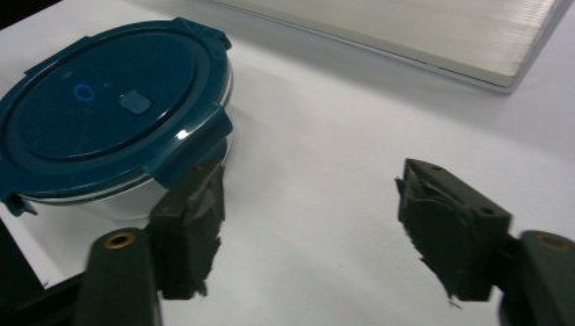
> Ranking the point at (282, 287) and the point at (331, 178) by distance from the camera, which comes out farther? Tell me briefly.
The point at (331, 178), I'd say.
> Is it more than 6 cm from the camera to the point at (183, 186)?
Yes
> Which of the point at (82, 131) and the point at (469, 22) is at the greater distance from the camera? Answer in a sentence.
It would be the point at (469, 22).
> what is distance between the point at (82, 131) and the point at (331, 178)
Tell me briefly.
Just about 15 cm.
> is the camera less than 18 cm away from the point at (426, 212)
Yes
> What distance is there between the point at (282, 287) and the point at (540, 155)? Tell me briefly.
Just about 18 cm.
